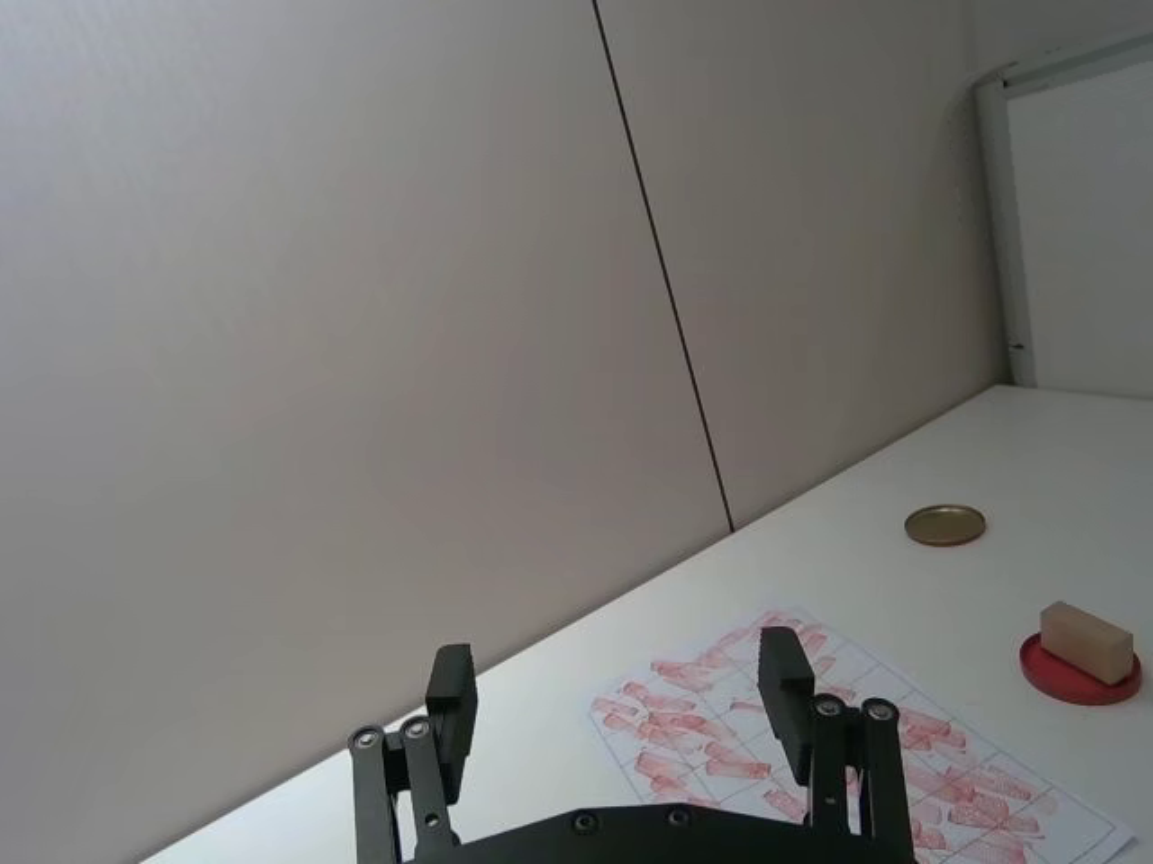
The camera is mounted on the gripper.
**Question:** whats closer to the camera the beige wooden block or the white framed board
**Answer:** the beige wooden block

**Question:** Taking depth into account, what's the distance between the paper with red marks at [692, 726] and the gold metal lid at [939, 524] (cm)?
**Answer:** 31 cm

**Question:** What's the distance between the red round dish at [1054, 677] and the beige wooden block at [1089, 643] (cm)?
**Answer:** 3 cm

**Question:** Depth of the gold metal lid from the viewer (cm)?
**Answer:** 64 cm

